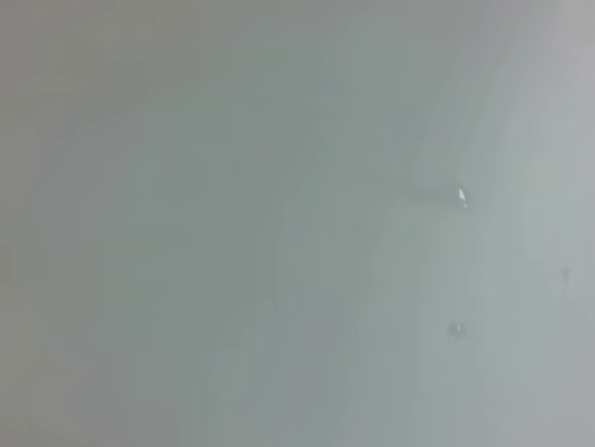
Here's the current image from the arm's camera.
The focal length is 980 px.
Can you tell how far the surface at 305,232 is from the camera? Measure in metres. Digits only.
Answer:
0.403
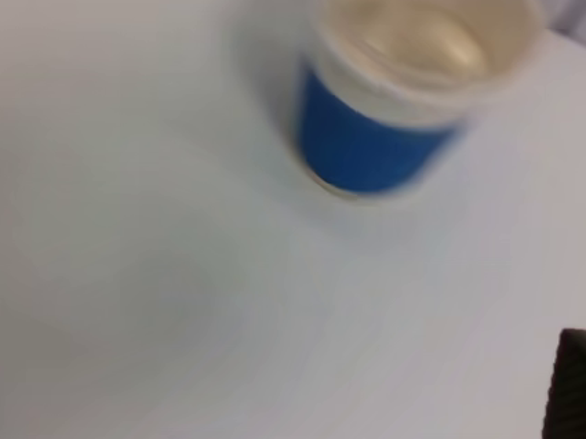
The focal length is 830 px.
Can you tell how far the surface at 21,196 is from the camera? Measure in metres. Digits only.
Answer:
0.303
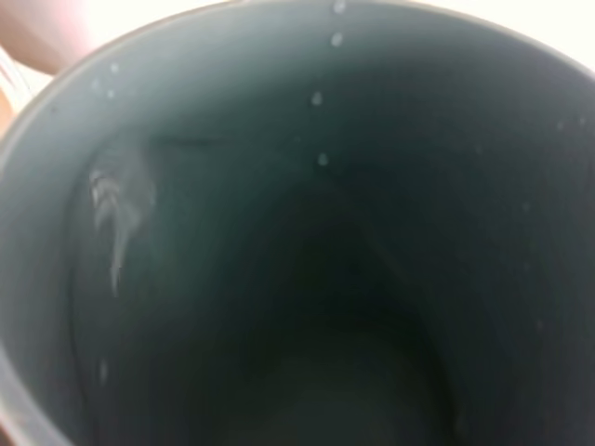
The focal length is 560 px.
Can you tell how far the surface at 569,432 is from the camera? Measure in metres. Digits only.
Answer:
0.100
